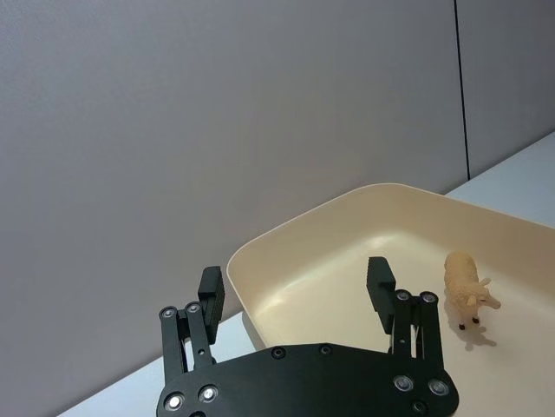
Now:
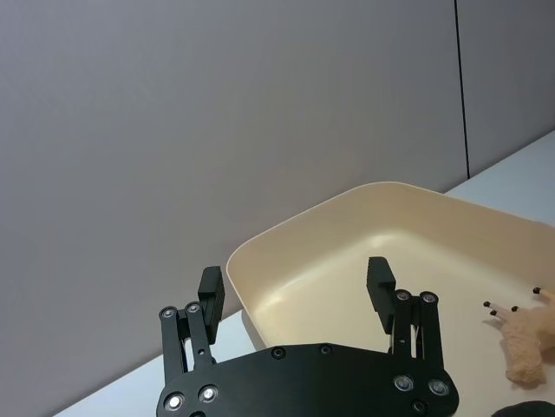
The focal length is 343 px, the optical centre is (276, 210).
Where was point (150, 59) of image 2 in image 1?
[153, 60]
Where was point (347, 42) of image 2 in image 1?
[348, 44]
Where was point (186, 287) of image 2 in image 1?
[187, 287]
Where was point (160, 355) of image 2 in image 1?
[161, 355]
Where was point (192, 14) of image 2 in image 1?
[194, 16]
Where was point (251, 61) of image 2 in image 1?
[252, 62]
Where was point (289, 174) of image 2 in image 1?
[290, 175]
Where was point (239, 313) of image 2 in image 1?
[240, 314]
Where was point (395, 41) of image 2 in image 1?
[395, 43]
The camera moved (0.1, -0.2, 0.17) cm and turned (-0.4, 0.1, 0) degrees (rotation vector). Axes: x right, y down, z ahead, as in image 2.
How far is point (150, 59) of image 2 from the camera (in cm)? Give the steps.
Match in image 1: (153, 60)
Lens distortion: small
With the camera's turn undone = (153, 60) rotated by (0.4, -0.1, 0) degrees = (152, 57)
Disparity in x = 152 − 150 = 2 px, too small to triangulate
Estimated depth ≈ 29.8 cm
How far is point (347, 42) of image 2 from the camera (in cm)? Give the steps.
Match in image 1: (348, 44)
Lens distortion: small
With the camera's turn undone = (348, 44) rotated by (0.4, -0.1, 0) degrees = (348, 41)
Disparity in x = 348 − 347 = 1 px, too small to triangulate
Estimated depth ≈ 38.6 cm
